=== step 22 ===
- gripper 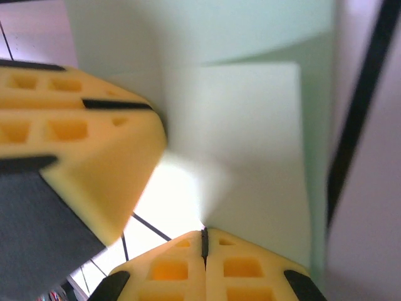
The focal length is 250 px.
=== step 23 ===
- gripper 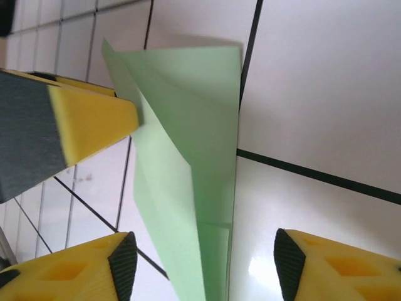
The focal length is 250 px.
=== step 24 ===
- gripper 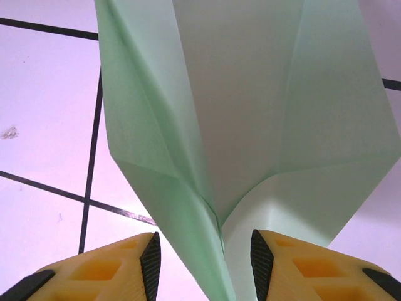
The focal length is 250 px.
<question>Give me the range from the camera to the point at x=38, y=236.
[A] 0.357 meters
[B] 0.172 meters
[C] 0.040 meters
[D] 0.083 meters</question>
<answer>B</answer>
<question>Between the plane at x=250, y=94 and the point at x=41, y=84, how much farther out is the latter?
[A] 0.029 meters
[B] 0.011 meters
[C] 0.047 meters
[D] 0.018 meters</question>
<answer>A</answer>
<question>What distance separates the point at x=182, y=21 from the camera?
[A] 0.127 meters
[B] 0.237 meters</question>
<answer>A</answer>
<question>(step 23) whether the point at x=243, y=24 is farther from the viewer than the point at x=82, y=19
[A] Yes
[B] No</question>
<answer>B</answer>
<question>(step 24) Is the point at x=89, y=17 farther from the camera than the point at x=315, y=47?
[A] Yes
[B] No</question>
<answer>A</answer>
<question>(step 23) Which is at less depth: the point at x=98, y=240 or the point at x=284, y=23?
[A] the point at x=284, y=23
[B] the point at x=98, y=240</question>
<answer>B</answer>
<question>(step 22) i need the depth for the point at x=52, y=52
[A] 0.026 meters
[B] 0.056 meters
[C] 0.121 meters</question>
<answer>C</answer>
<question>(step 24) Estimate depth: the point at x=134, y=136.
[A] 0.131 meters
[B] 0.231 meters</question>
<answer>A</answer>
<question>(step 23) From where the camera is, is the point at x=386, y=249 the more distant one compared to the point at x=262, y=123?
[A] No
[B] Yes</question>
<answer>A</answer>
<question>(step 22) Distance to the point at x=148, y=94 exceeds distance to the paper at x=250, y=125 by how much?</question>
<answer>0.022 meters</answer>
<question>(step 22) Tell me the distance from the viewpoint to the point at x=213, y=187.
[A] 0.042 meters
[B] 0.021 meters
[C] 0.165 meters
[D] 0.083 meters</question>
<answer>D</answer>
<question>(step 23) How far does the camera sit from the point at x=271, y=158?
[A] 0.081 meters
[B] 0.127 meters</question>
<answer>B</answer>
